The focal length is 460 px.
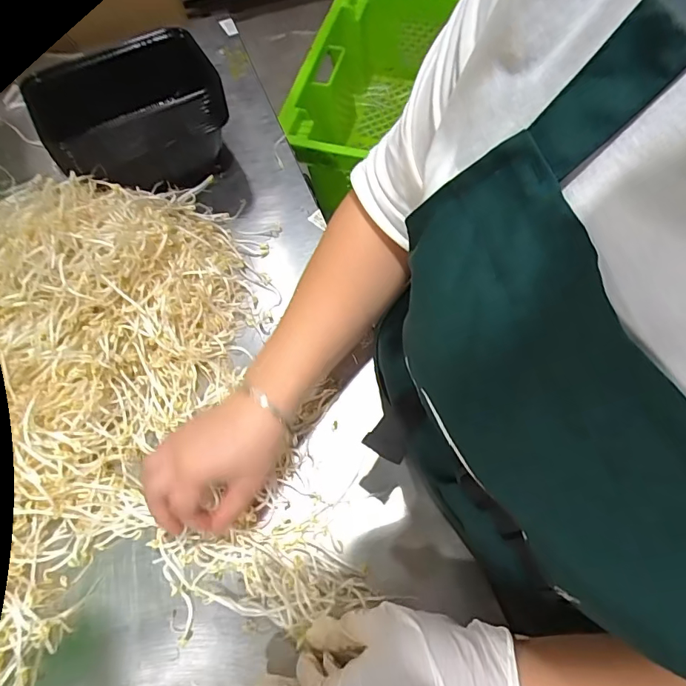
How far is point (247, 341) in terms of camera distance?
451mm

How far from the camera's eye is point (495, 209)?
211 millimetres

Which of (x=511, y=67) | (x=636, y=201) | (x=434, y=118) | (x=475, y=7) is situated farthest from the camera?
(x=434, y=118)

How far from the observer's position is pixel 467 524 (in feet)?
1.089

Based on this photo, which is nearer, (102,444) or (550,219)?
(550,219)

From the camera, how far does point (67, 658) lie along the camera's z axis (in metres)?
0.337

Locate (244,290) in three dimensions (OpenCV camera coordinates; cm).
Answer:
(-10.1, -5.5, 47.4)

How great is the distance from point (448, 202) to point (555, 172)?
5.9cm

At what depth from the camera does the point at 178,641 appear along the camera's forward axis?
0.340 m

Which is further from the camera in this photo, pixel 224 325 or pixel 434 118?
pixel 224 325

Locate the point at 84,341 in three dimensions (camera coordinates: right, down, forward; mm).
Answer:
(-234, -1, 417)

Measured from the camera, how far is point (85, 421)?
0.396 meters

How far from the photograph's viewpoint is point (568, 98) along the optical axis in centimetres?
18.5

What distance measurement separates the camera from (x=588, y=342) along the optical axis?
17.4 cm

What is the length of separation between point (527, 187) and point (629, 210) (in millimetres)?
41

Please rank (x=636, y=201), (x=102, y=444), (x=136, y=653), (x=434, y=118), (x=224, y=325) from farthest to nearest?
(x=224, y=325) → (x=102, y=444) → (x=136, y=653) → (x=434, y=118) → (x=636, y=201)

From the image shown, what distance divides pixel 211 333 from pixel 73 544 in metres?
0.205

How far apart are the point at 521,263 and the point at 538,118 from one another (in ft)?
0.201

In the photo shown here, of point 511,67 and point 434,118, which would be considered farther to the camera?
point 434,118

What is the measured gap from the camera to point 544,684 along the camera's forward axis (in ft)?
0.805

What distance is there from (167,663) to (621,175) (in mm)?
410

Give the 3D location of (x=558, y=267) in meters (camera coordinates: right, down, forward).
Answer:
(0.086, -0.030, 0.184)

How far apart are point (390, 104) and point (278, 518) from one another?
920mm
